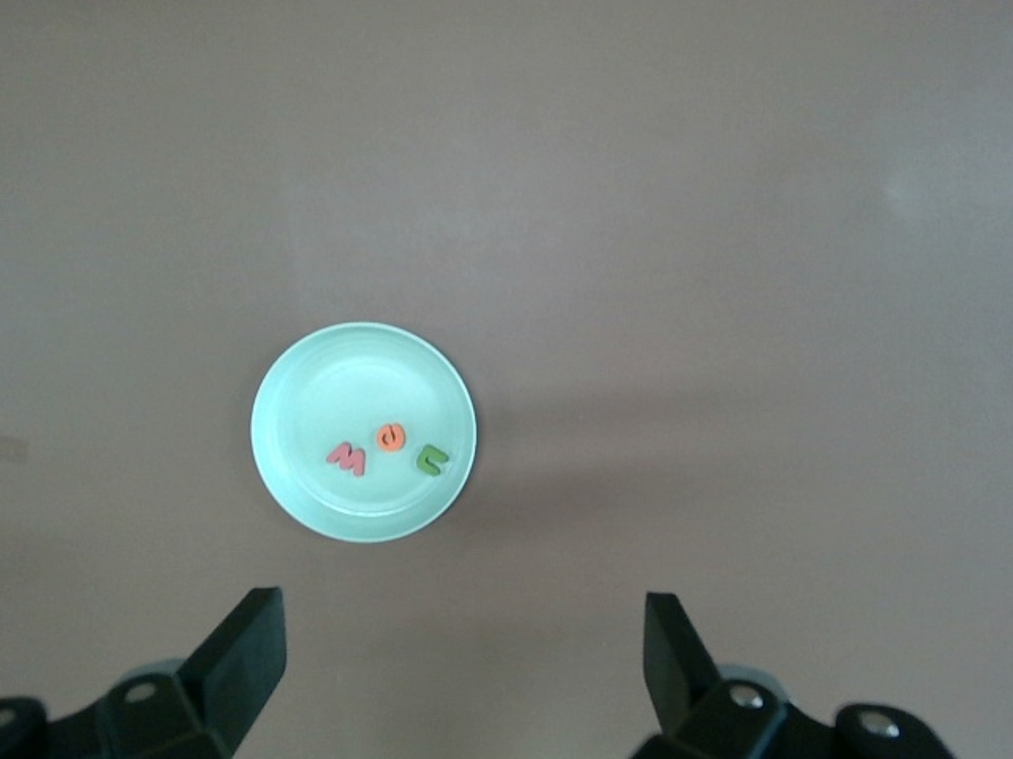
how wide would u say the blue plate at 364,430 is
0.197 metres
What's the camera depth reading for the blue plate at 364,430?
0.564 metres
